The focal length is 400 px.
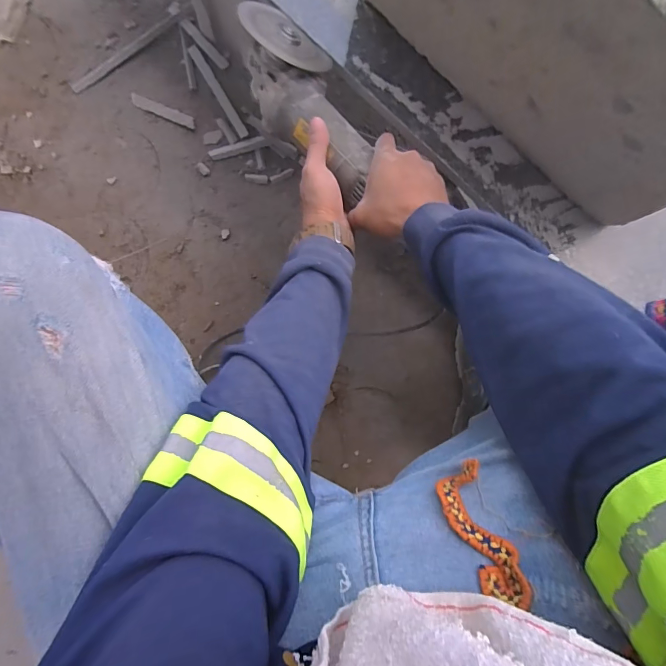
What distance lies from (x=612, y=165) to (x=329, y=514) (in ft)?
1.343

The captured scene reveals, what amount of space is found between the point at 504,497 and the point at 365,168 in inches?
13.04

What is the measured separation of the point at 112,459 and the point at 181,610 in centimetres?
9.0

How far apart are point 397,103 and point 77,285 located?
392 mm

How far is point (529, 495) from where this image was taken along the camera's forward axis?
10.66 inches

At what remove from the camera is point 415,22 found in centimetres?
42.1

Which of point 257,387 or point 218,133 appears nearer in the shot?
point 257,387

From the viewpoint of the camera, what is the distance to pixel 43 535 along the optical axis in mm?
203

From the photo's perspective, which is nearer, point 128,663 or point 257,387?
point 128,663

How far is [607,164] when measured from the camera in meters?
0.388

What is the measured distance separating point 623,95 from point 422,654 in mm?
413

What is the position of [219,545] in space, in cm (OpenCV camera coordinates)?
(-5.8, 10.9, 19.9)

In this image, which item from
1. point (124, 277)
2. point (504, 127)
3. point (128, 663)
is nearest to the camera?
point (128, 663)

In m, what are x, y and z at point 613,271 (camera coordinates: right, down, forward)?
(0.312, -0.069, 0.450)

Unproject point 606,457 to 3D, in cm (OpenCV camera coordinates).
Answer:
(14.7, 6.7, 21.5)

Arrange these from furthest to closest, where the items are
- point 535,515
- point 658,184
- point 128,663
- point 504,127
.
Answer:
point 504,127, point 658,184, point 535,515, point 128,663

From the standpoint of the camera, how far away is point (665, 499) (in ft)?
0.611

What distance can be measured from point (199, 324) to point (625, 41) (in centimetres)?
62.1

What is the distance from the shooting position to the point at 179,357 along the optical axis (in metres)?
0.320

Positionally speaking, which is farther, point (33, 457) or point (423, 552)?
point (423, 552)

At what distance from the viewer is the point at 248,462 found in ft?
0.776

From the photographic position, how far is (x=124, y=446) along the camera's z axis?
224 mm

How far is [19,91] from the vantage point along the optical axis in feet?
2.268
